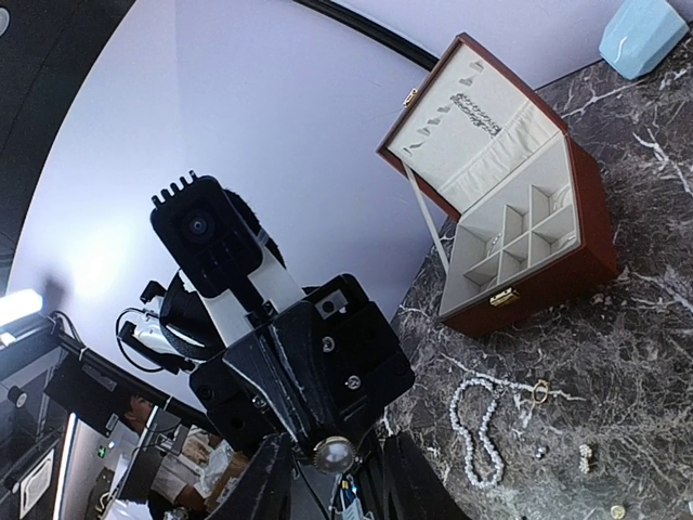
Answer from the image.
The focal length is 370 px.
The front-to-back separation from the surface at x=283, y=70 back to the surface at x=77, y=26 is 97 centimetres.
